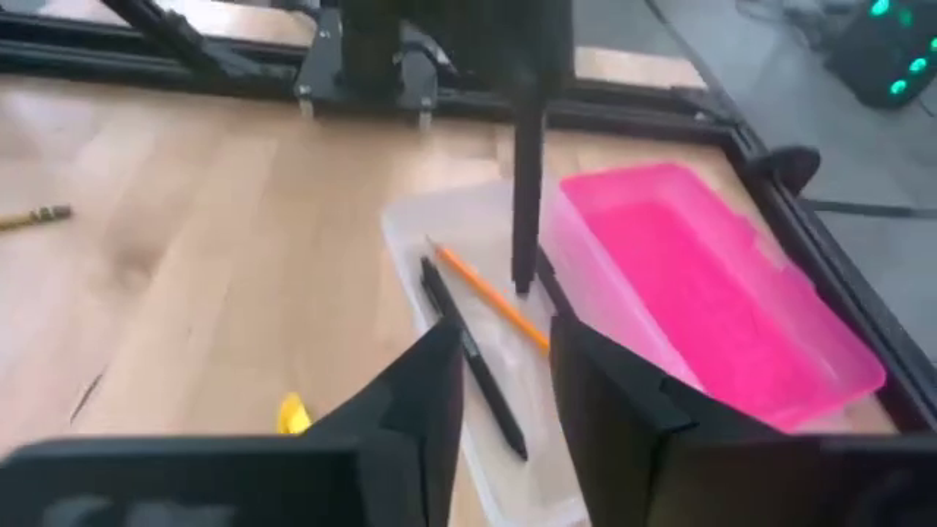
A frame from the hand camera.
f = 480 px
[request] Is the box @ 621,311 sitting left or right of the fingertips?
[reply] right
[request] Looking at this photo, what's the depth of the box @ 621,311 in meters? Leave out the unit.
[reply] 0.306
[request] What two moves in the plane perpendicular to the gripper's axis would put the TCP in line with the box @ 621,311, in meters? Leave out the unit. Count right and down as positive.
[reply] 0.088, 0.083
